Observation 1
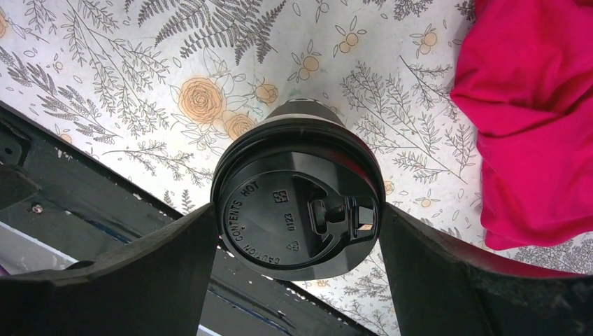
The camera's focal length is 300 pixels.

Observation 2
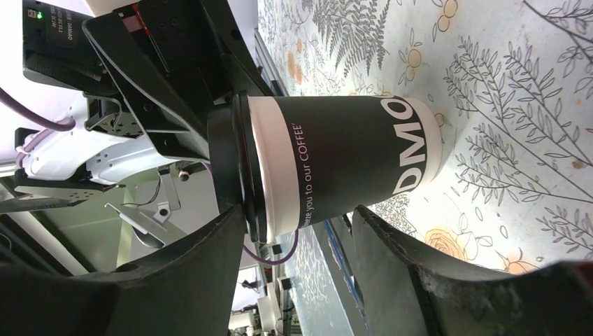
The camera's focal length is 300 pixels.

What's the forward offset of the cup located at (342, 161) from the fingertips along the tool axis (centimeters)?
Around 1.7 cm.
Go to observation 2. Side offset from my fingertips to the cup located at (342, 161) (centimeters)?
Right by 2.2 cm.
